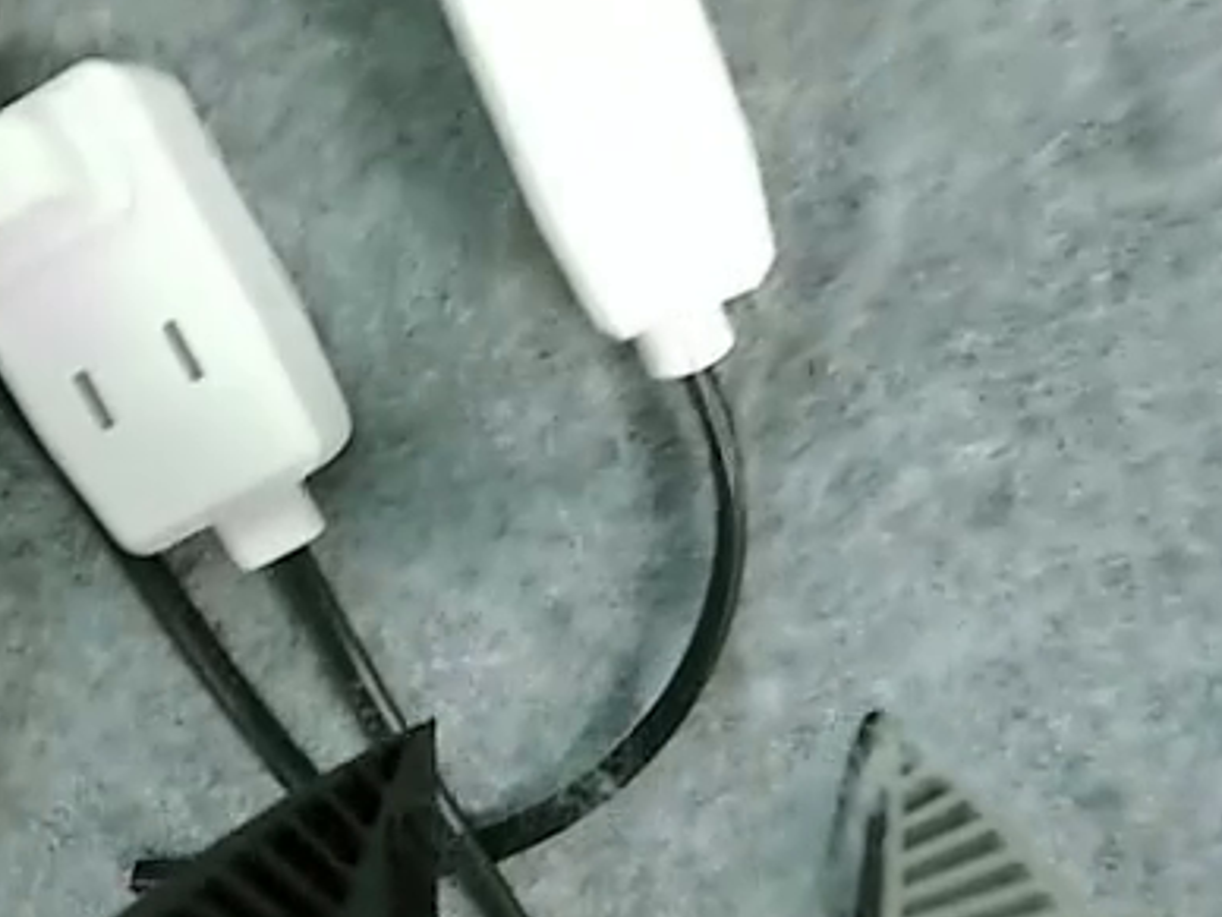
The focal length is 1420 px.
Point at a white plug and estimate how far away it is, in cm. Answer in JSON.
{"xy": [83, 222], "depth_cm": 14.5}
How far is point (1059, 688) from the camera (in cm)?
16.8
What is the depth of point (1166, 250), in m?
0.153
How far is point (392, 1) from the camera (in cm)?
15.8
